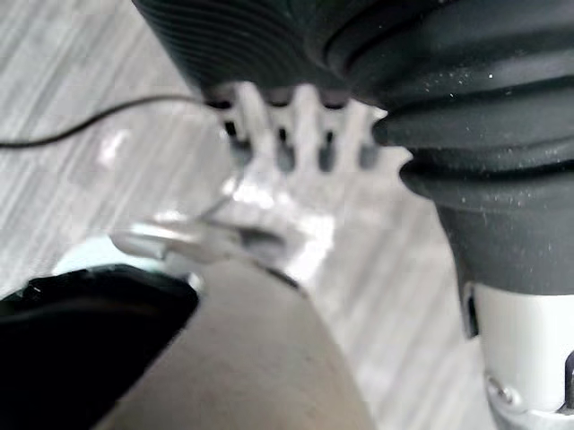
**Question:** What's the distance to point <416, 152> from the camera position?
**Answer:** 7.0 centimeters.

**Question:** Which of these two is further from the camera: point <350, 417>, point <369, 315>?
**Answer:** Point <369, 315>.

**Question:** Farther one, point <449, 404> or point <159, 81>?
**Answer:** Point <449, 404>.

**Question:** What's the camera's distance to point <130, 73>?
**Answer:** 51.8 centimeters.

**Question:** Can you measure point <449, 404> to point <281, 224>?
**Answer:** 55.7 centimeters.

